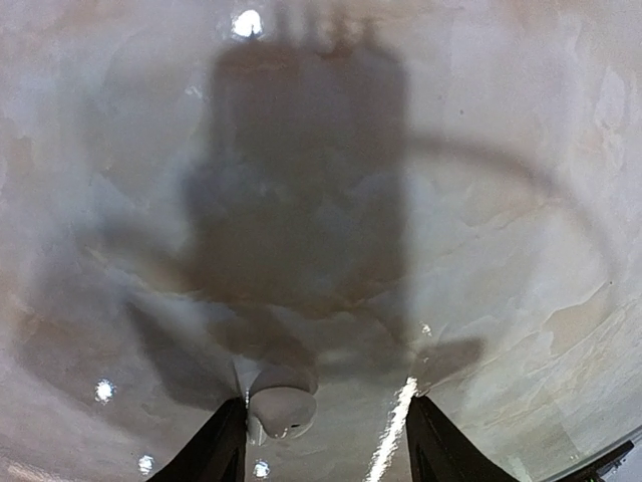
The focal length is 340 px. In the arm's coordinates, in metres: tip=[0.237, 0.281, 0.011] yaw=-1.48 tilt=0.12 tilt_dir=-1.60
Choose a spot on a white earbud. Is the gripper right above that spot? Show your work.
White earbud: at (281, 409)
Where the gripper would land: (324, 406)
Gap right in the picture ≈ -0.012 m
Gap up in the picture ≈ 0.011 m
Picture right, in the arm's axes = (cos(yaw), sin(yaw)) = (cos(-1.48), sin(-1.48)) = (0.091, -0.996)
Picture up, in the arm's axes = (-sin(yaw), cos(yaw)) = (0.996, 0.091)
Move = gap right * picture right + gap up * picture up = -0.012 * (0.091, -0.996) + 0.011 * (0.996, 0.091) = (0.010, 0.013) m
Target = tip + move = (0.237, 0.281) + (0.010, 0.013) = (0.247, 0.294) m
Distance to move = sqrt(0.010^2 + 0.013^2) = 0.016 m
Lined up (within 0.02 m)? 0.016 < 0.02, so yes
